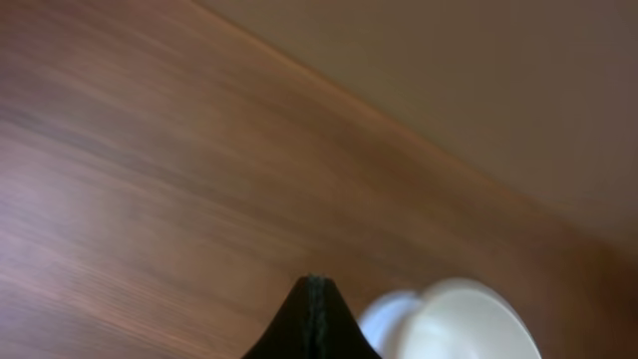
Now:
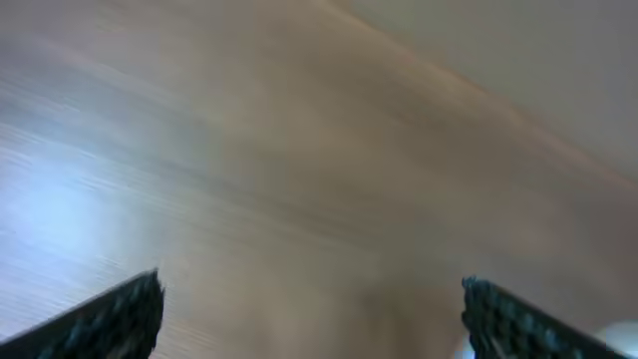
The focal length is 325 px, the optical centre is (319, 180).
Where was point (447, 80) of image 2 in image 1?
[369, 107]
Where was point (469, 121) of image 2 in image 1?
[385, 139]
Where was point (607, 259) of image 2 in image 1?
[492, 249]
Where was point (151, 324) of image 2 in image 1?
on the gripper
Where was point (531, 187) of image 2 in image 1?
[433, 192]
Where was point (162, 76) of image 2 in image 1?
[141, 94]
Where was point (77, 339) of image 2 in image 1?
on the gripper
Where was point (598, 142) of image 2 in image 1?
[487, 159]
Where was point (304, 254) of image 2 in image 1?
[243, 229]
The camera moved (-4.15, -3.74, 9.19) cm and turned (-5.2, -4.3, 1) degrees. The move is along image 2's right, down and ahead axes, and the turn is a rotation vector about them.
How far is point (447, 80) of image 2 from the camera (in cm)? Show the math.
In image 1: (369, 107)
Lens distortion: small
Corrected for the turn = (369, 107) rotated by (5.2, 4.3, -1) degrees = (394, 73)
Disparity in x = 394 - 447 = -53 px
Pixels from centre = 394 - 319 = 75 px
Depth = (focal length * move right - pixels from centre * move ahead) / disparity = (325 * (-4.15) - 75 * 9.19) / (-53) = (-1348.75 - 689.25) / (-53) = -2038 / (-53) = 38.5 cm
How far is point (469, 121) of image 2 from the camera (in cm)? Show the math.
In image 1: (385, 139)
Lens distortion: small
Corrected for the turn = (385, 139) rotated by (5.2, 4.3, -1) degrees = (411, 106)
Disparity in x = 411 - 469 = -58 px
Pixels from centre = 411 - 319 = 92 px
Depth = (focal length * move right - pixels from centre * move ahead) / disparity = (325 * (-4.15) - 92 * 9.19) / (-58) = (-1348.75 - 845.48) / (-58) = -2194.23 / (-58) = 37.8 cm
